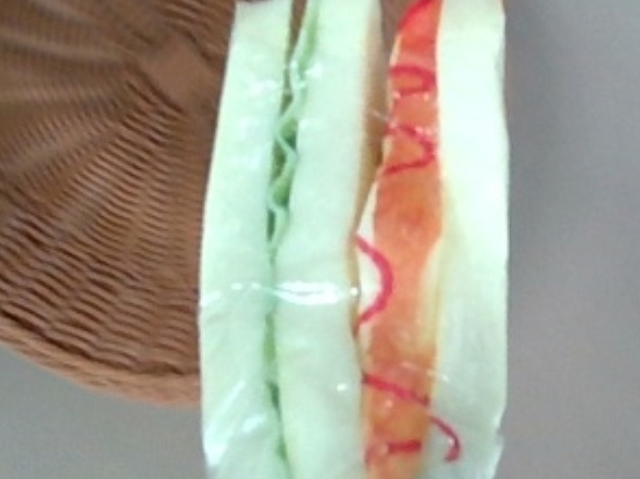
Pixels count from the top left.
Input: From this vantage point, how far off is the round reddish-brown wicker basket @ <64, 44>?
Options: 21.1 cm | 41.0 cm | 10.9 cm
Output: 41.0 cm
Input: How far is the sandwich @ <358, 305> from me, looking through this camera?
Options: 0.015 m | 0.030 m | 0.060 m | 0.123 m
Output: 0.123 m
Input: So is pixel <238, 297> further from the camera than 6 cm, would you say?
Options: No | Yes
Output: Yes
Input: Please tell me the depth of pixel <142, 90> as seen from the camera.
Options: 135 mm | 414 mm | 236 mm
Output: 414 mm
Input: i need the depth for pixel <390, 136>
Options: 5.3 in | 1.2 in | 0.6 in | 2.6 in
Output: 5.3 in
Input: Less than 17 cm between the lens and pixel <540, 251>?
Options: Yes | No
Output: No
